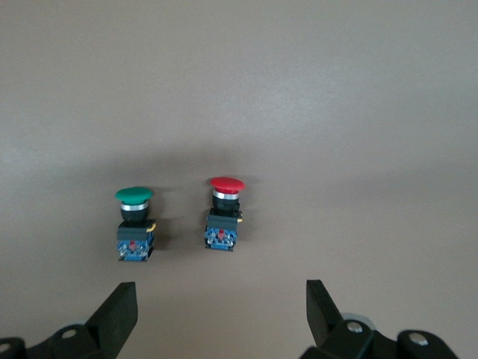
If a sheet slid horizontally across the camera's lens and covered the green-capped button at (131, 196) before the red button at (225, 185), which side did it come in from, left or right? left
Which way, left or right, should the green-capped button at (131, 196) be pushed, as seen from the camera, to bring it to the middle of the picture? right
